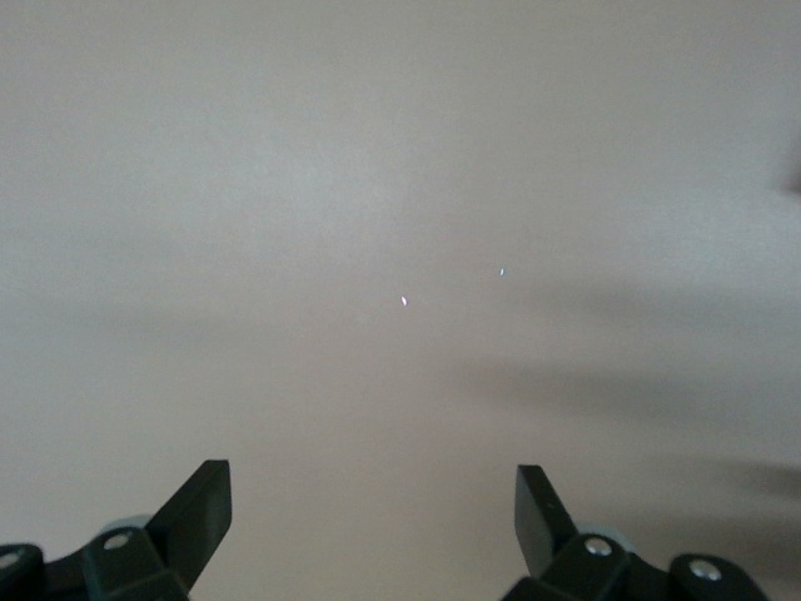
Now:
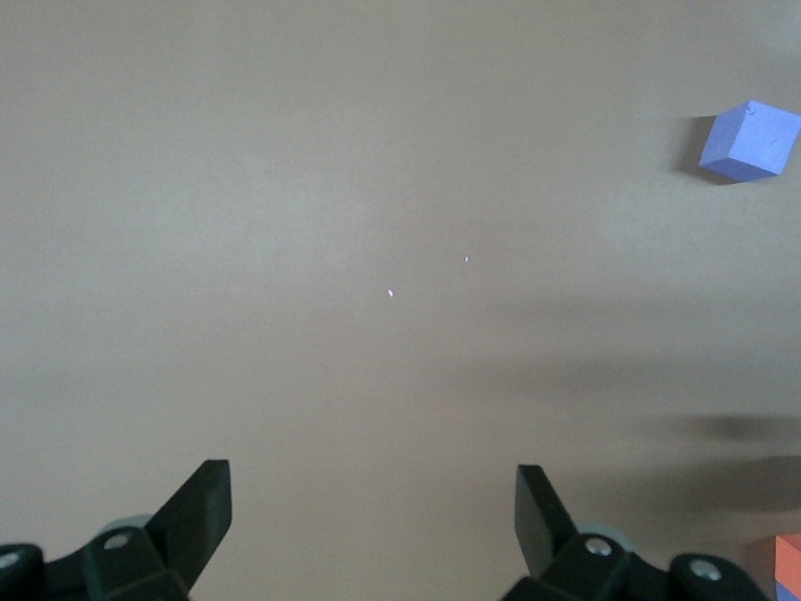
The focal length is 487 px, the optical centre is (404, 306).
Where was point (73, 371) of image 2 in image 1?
[39, 340]
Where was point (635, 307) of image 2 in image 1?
[706, 357]
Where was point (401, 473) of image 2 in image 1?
[390, 511]
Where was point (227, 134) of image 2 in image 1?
[232, 86]
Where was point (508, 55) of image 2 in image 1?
[591, 18]
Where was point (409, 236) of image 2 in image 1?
[435, 234]
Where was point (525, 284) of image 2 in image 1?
[570, 311]
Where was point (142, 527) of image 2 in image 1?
on the gripper
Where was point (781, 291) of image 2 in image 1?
out of view
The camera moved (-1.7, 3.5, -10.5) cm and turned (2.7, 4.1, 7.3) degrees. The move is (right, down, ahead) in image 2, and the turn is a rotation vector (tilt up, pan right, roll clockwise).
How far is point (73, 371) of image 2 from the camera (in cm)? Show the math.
Same point in image 1: (39, 340)
Lens distortion: small
With the camera's turn undone = (39, 340) rotated by (-2.7, -4.1, -7.3) degrees = (-12, 417)
Shift in x = -12 - 73 = -85 px
Pixels from centre = -12 - 404 = -416 px
Depth = (focal length * move right - pixels from centre * move ahead) / shift = (487 * (-1.7) - (-416) * (-10.5)) / (-85) = (-827.9 - 4368) / (-85) = -5195.9 / (-85) = 61.1 cm
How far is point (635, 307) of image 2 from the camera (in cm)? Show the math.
Same point in image 1: (706, 357)
Lens distortion: small
With the camera's turn undone = (706, 357) rotated by (-2.7, -4.1, -7.3) degrees = (666, 342)
Shift in y = 342 - 307 = 35 px
Pixels from centre = 342 - 306 = 36 px
Depth = (focal length * move down - pixels from centre * move ahead) / shift = (487 * 3.5 - 36 * (-10.5)) / 35 = (1704.5 - (-378)) / 35 = 2082.5 / 35 = 59.5 cm
